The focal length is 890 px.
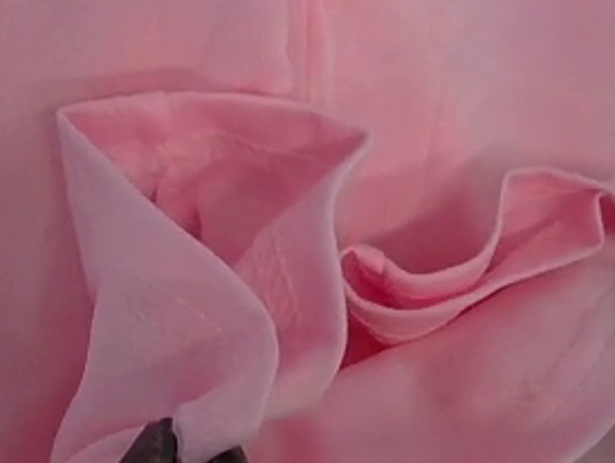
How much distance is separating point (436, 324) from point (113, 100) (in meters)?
0.09

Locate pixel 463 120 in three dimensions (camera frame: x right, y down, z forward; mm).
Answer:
(41, -29, 243)

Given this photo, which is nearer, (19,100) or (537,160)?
(19,100)

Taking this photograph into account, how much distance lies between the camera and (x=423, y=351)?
0.707ft

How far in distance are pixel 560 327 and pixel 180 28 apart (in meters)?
0.12

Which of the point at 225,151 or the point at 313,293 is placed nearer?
the point at 313,293

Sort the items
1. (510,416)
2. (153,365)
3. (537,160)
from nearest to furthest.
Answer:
(153,365)
(510,416)
(537,160)

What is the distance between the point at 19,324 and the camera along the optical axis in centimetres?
18.4

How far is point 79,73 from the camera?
185 millimetres

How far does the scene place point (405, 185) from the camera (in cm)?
23.1

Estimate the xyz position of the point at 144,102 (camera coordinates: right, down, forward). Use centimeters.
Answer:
(-3.4, -2.7, 18.7)

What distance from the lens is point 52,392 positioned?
0.19 meters

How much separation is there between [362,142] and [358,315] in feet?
0.13

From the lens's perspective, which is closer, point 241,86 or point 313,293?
point 313,293

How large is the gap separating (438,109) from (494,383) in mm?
72

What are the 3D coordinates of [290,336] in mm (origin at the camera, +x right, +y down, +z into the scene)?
(-3, 19, 157)

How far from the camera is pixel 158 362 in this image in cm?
15.7

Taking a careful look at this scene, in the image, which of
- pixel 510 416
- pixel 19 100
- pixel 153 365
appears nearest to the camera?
pixel 153 365

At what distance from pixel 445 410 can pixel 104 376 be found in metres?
0.09

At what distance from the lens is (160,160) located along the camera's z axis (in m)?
0.19

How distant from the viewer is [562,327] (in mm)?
222

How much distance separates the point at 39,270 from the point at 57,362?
0.02 metres

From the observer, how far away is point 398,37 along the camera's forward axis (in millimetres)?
226
